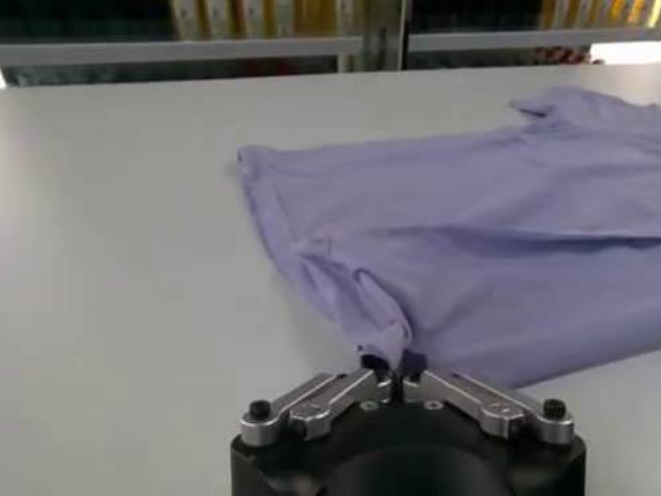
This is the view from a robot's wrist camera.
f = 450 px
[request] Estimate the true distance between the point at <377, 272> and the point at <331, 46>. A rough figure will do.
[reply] 97 centimetres
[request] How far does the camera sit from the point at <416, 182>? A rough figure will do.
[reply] Close to 37 centimetres.
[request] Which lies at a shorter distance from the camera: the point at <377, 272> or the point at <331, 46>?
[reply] Pretty sure it's the point at <377, 272>.
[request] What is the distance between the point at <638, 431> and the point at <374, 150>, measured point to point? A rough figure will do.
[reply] Looks like 30 centimetres.
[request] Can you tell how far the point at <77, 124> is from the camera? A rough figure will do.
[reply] The point at <77, 124> sits about 46 centimetres away.
